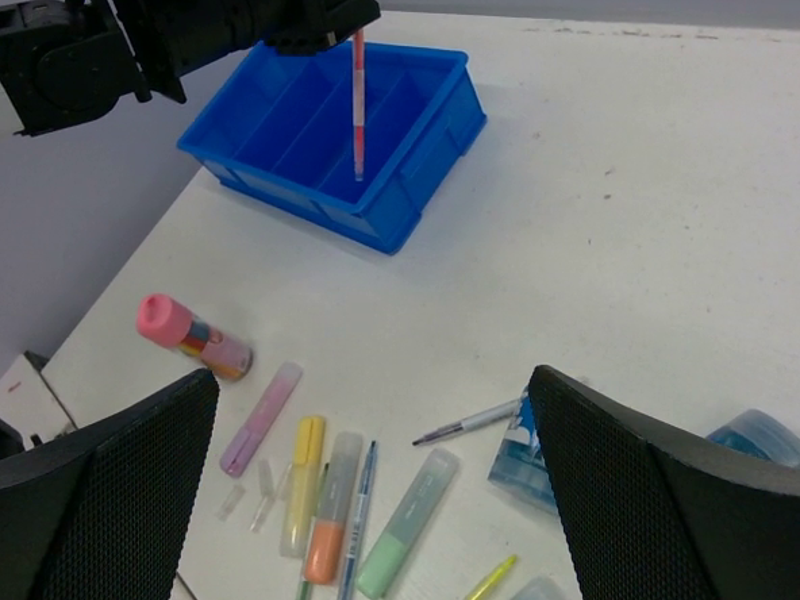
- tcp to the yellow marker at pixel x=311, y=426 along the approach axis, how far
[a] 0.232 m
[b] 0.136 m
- b
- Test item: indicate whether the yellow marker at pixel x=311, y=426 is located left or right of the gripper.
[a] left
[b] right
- a
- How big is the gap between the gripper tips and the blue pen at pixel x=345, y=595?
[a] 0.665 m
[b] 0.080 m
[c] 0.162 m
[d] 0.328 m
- d
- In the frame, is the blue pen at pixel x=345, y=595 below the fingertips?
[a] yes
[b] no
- a
